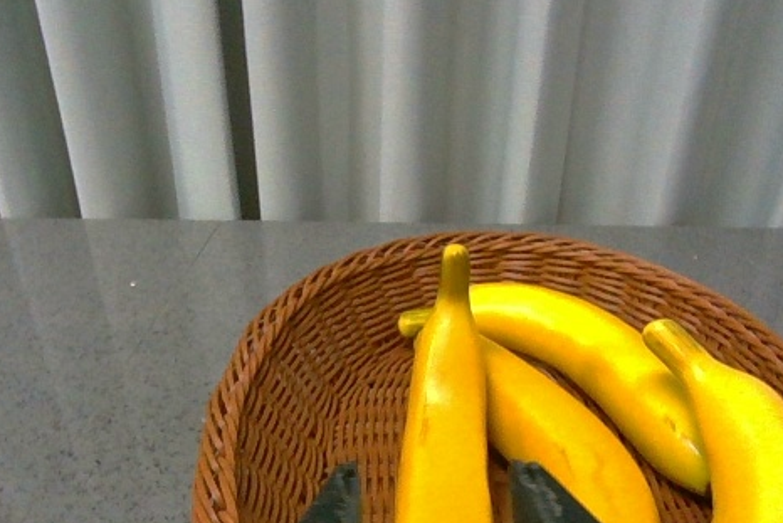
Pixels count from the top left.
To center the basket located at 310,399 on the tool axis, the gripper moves 0.03 metres left and 0.13 metres down.
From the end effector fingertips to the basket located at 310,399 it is 0.24 metres.
